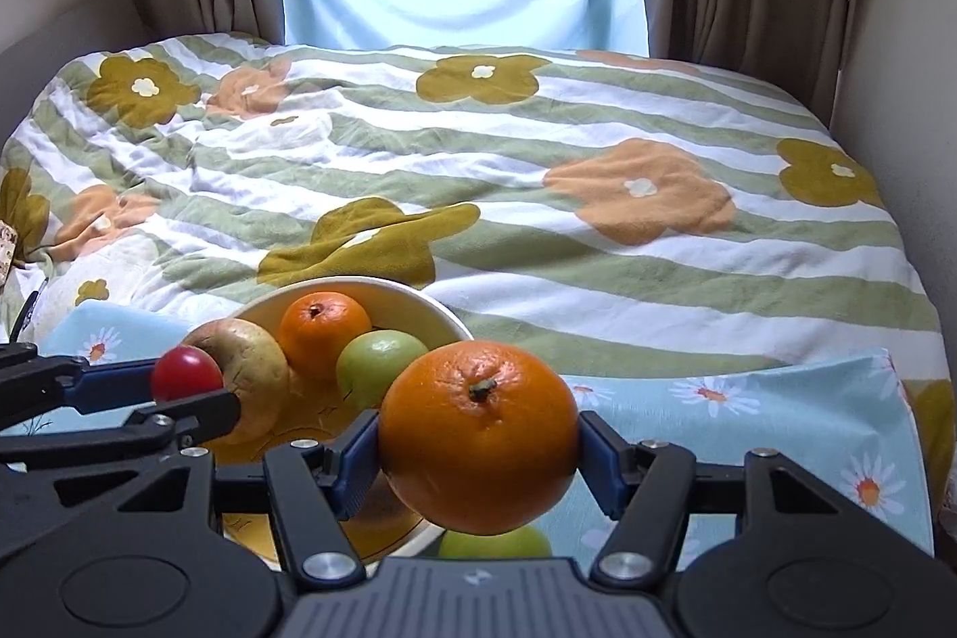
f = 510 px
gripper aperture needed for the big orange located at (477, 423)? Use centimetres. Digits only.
4.9
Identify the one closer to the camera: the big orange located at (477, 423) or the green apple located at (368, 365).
big orange
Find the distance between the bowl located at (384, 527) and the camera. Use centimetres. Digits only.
21.8
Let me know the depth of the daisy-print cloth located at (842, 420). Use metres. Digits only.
0.259
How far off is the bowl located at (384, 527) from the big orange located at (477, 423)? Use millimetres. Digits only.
138
